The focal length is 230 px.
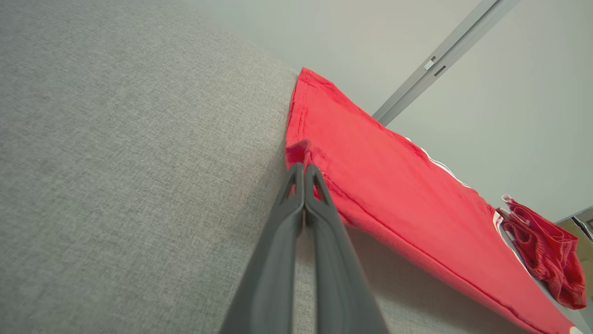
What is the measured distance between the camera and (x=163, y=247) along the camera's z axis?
0.115 metres

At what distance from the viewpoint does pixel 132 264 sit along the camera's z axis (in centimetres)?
10.5

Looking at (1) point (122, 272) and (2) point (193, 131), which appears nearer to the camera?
(1) point (122, 272)

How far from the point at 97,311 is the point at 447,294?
0.811 feet

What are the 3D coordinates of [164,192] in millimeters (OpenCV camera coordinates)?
(-77, 19, 131)

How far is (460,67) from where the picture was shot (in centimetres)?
58.0

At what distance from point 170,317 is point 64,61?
7.14 inches

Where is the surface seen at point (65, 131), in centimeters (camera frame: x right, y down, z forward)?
(-13.1, -1.6, 12.1)

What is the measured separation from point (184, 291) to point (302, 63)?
1.991 ft

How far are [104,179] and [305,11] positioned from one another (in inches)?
22.38

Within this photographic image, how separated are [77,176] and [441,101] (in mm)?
771

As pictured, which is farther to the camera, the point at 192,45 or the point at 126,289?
the point at 192,45

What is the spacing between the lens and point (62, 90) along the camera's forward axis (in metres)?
0.134

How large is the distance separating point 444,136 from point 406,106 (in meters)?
0.167

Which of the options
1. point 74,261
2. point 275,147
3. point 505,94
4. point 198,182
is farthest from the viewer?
point 505,94

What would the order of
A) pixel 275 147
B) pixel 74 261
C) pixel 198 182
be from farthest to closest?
pixel 275 147, pixel 198 182, pixel 74 261

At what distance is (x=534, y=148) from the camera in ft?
2.251

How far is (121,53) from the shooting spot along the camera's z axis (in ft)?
0.586

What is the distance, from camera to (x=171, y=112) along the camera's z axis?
16.7 cm

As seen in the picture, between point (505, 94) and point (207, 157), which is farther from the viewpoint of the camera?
point (505, 94)

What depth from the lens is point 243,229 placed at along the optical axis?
0.143m

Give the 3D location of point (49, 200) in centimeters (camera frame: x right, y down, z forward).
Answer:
(-11.7, 1.9, 10.1)

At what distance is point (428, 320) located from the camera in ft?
0.569
